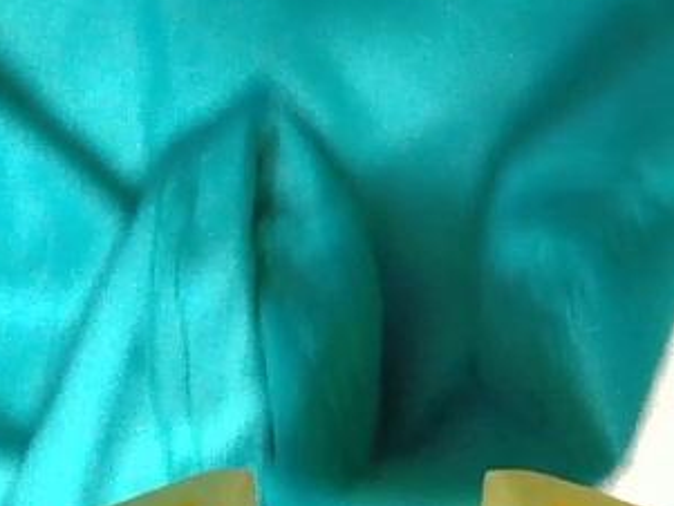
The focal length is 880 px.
Does the point at column 641, row 415 fall at a range of less than 8 cm from the camera? Reply YES or NO.
NO

Estimate depth: the point at column 623, row 148. Report lengths in centimeters. Round it.
Around 11 cm

At what distance from the camera does the point at column 180, row 446 appear? Report lengths in centimeters. Round it.
Around 14 cm

is the point at column 16, row 462 nearer to camera compared to the point at column 652, row 272
Reply YES or NO.
NO

closest to cam between the point at column 50, row 249 and the point at column 390, row 54?
The point at column 390, row 54

How far are the point at column 641, row 415 and the point at column 180, row 446 from each other? Report lengths in centimeters. Round it.
Around 7 cm

